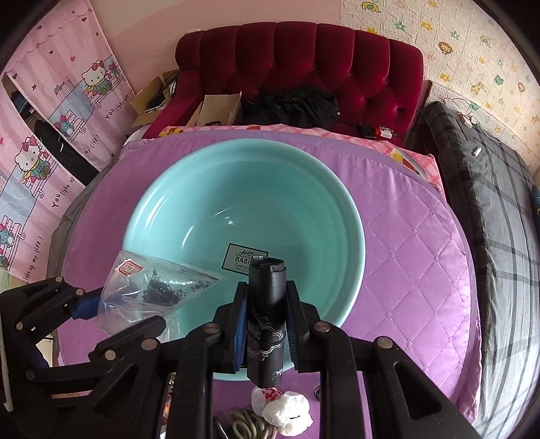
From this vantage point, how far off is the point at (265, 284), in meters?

It's about 0.100 m away.

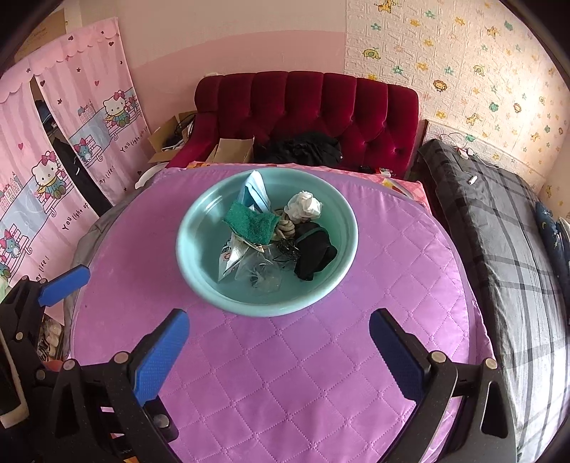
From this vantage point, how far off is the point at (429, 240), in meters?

It's about 0.377 m away.

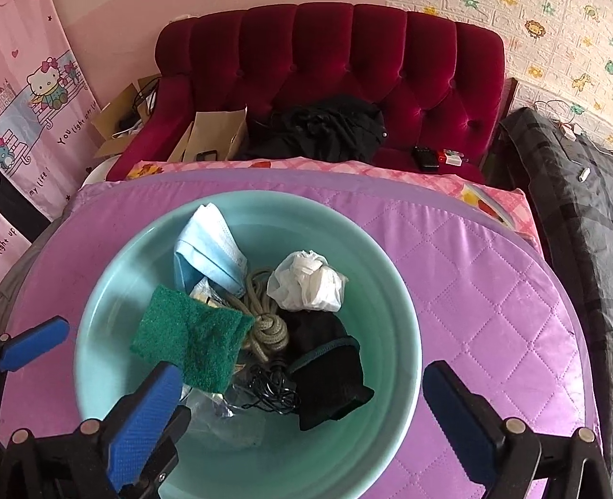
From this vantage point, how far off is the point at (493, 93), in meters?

It's about 0.750 m away.

